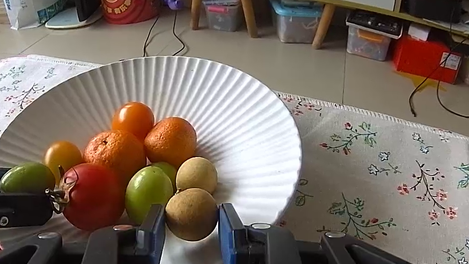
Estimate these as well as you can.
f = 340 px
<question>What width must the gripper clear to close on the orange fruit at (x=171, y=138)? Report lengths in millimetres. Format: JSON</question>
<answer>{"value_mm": 34}</answer>
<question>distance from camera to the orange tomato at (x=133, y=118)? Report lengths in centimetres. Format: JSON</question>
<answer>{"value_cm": 23.8}</answer>
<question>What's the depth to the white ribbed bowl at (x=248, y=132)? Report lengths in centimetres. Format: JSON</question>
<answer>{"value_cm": 23.3}</answer>
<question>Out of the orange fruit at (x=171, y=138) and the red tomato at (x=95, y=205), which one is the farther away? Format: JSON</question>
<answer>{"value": "orange fruit"}</answer>
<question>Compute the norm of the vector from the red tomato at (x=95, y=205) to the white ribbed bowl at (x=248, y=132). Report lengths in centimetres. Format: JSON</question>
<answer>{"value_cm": 11.4}</answer>
